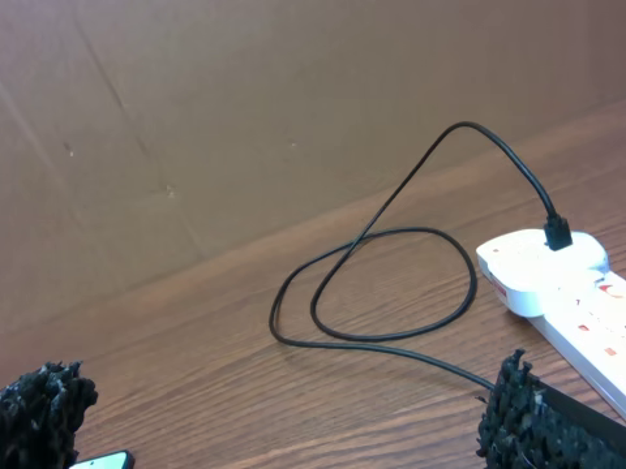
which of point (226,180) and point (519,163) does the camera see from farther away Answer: point (226,180)
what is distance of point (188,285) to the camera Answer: 59.0 cm
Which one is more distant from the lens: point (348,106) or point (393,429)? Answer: point (348,106)
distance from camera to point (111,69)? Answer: 53.5 cm
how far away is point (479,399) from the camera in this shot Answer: 28.5 cm
